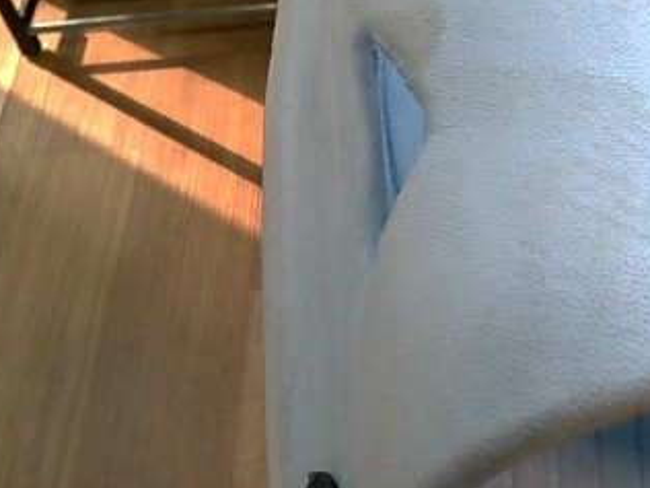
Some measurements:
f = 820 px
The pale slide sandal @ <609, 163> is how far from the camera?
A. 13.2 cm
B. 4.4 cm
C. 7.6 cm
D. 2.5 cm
C. 7.6 cm
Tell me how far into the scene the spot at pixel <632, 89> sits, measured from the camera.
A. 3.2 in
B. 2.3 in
A. 3.2 in
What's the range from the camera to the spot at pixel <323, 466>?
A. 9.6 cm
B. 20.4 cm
A. 9.6 cm
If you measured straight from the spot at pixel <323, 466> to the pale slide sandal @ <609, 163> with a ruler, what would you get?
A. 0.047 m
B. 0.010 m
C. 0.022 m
A. 0.047 m
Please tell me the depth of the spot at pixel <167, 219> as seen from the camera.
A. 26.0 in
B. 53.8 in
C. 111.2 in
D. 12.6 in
A. 26.0 in
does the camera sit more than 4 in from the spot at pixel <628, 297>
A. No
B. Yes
A. No
